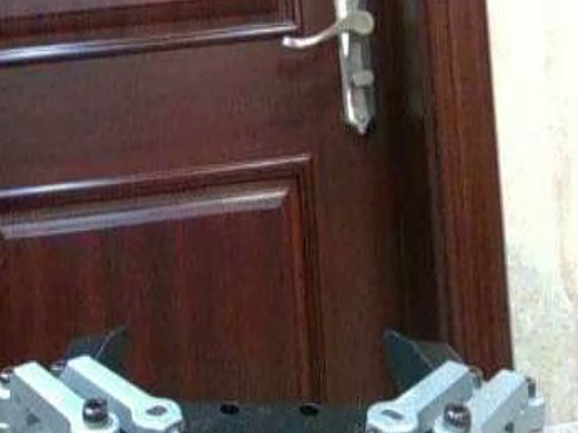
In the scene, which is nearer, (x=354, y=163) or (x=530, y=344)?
(x=530, y=344)

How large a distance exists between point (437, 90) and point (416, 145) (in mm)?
61

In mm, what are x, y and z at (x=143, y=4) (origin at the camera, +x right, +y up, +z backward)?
(-182, 200, -646)

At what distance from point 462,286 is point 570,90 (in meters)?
0.20

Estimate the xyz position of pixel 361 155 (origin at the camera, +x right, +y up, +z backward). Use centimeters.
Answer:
(9.0, 6.0, -70.0)

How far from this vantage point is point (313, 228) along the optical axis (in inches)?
27.27

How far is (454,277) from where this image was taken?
616 mm

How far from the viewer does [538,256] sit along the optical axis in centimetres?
61.4

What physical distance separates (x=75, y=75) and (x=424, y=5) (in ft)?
1.37

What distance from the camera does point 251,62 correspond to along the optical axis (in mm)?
673

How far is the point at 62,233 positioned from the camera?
2.093 feet

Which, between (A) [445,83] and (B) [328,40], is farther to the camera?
(B) [328,40]

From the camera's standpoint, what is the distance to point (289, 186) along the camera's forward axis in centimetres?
68.6

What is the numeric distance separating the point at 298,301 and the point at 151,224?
7.76 inches

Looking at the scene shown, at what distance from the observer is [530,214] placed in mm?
614

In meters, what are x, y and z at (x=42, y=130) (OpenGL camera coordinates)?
(-0.303, 0.079, -0.628)

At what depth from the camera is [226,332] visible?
0.68 m

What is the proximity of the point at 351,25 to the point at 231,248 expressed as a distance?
0.26 meters

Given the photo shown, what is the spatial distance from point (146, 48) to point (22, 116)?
0.17m

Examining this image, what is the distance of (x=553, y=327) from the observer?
0.62m

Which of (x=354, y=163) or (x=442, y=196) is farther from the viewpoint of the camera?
(x=354, y=163)
